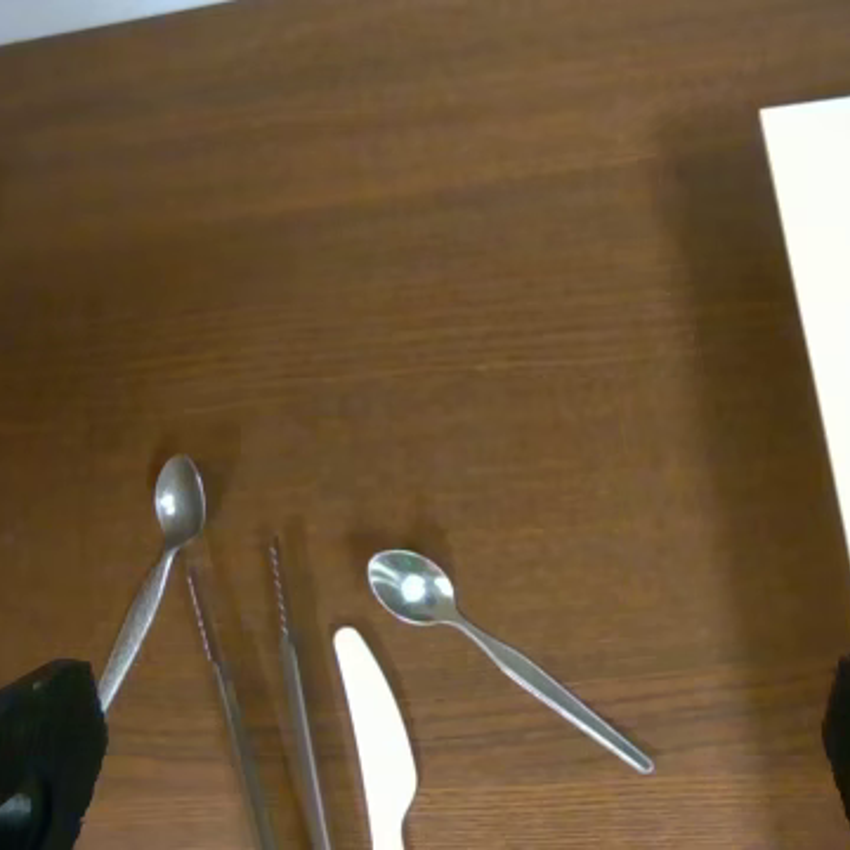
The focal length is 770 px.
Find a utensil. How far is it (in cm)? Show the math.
Pixel: (407, 579)
Opposite edges: (372, 557), (653, 768)
Size in the image = √((653 − 372)² + (768 − 557)²) = 351 px
True size ≈ 14.4 cm
Depth = focal length × true size ÷ size in the image = 770 × 14.4 ÷ 351 = 31.6 cm
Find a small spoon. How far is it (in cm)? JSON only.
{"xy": [175, 492], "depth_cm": 35.3}
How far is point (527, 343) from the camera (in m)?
0.36
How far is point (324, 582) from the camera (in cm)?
34.6
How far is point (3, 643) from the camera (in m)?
0.36
